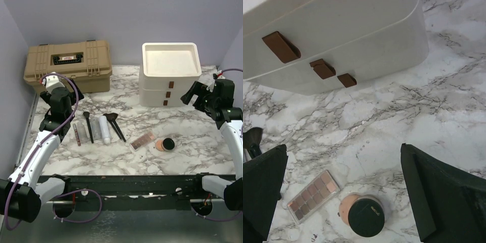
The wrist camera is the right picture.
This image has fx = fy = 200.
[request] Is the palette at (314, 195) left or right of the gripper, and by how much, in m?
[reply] Left: 0.073 metres
